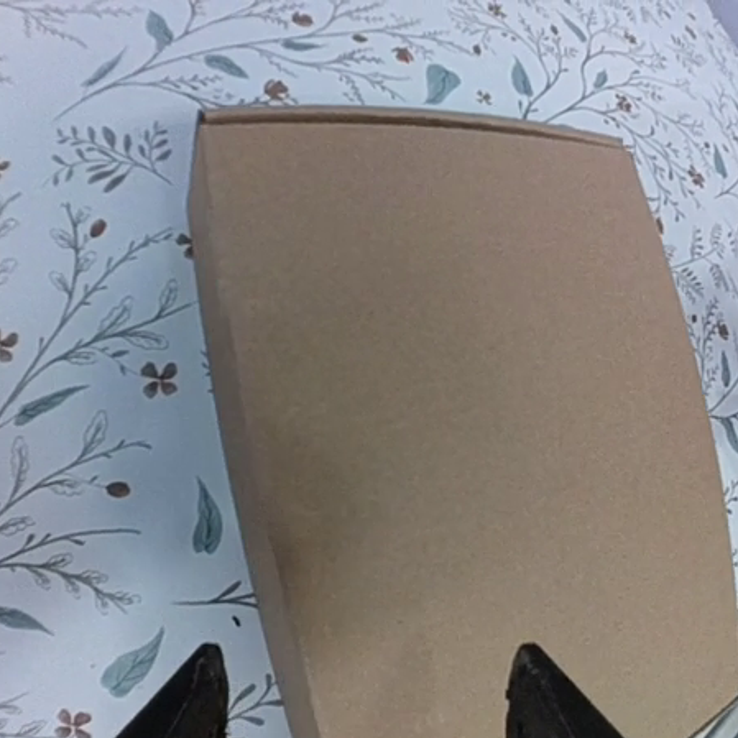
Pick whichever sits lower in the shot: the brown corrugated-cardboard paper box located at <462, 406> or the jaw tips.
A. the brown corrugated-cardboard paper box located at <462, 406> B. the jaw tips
B. the jaw tips
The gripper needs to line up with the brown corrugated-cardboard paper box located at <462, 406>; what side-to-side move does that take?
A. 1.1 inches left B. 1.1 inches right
B. 1.1 inches right
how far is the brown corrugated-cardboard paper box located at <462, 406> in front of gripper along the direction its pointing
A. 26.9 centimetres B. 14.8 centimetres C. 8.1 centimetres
C. 8.1 centimetres
